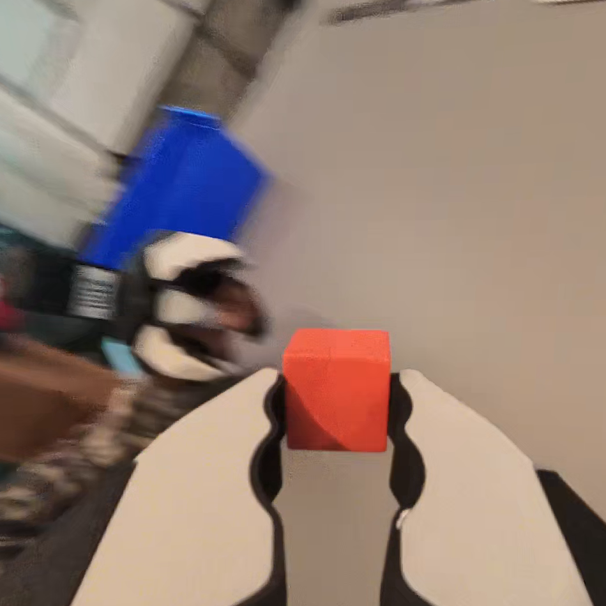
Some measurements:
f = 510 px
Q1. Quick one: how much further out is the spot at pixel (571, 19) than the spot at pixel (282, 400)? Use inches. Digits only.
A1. 12.8

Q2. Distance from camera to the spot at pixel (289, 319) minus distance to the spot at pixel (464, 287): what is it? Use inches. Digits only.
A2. 6.2

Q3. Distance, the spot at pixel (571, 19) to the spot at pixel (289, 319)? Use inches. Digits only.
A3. 13.4

